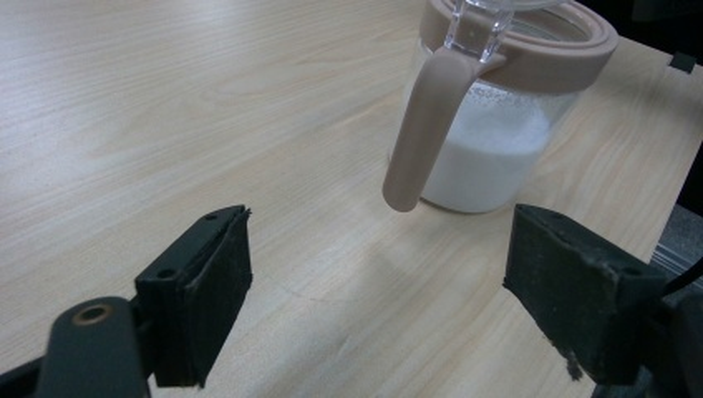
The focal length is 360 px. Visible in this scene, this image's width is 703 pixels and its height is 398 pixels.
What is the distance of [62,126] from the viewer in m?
0.197

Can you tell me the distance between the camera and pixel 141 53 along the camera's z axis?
259mm

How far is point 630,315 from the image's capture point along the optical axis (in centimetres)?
6.4

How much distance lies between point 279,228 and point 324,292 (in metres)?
0.040

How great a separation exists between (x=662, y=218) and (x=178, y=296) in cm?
26.4

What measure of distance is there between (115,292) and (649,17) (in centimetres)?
36.4

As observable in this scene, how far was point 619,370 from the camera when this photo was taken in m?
0.066

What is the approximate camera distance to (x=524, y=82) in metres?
0.134

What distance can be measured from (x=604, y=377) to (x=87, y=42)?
0.342 meters

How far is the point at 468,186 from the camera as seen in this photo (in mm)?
180

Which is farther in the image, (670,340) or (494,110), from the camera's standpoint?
(494,110)

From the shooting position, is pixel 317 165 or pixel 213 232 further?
pixel 317 165

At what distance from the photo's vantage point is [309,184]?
195 mm

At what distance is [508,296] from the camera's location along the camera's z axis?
0.163m

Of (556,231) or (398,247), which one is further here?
(398,247)

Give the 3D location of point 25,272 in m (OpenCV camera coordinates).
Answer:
(-0.129, 0.030, 0.141)

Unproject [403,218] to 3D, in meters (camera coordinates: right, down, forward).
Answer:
(0.028, 0.010, 0.188)
